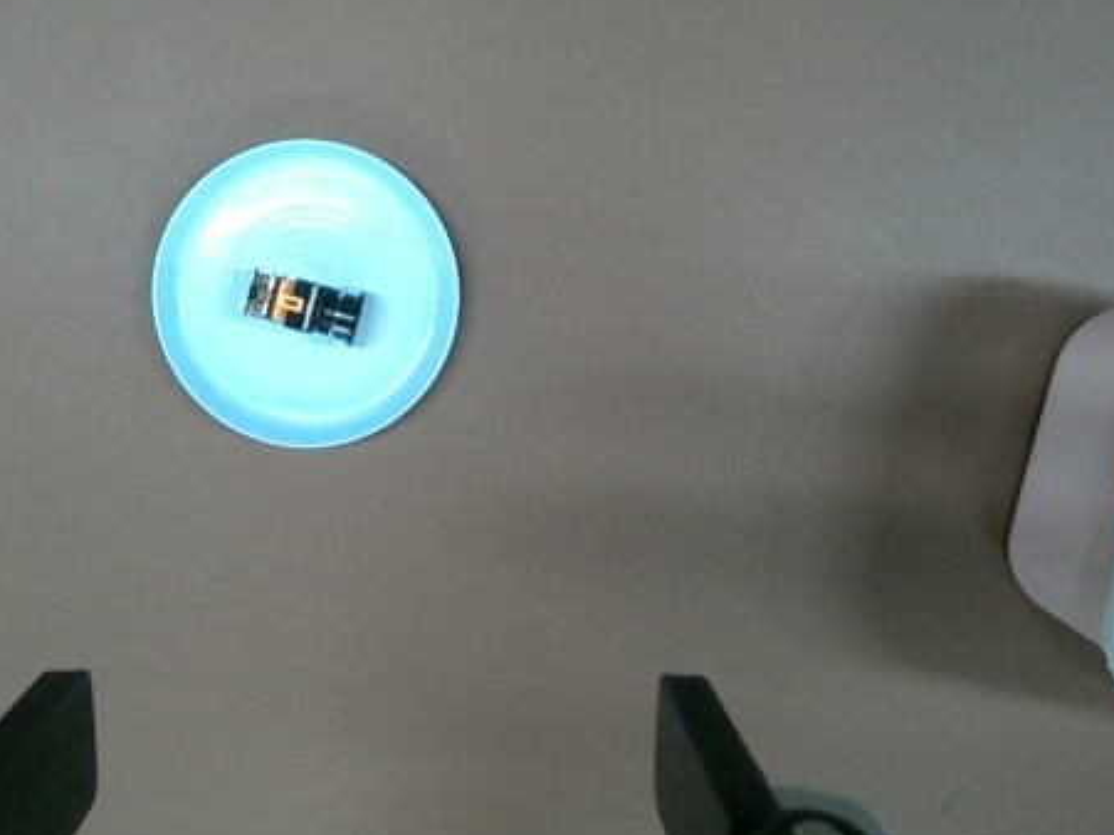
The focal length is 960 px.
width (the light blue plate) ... 0.185 m
